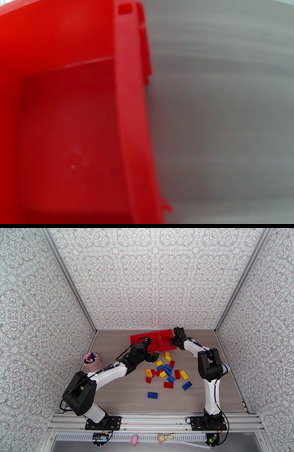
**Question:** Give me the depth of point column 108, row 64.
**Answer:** I'd estimate 16.6 cm.

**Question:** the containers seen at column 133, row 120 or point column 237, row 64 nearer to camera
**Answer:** The closer one is the containers seen at column 133, row 120.

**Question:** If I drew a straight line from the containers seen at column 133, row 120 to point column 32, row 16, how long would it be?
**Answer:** Estimated: 9.8 cm.

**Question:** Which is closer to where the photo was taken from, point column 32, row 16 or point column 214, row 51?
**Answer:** Point column 32, row 16, it seems.

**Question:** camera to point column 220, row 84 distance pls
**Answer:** The depth is 16.1 cm.

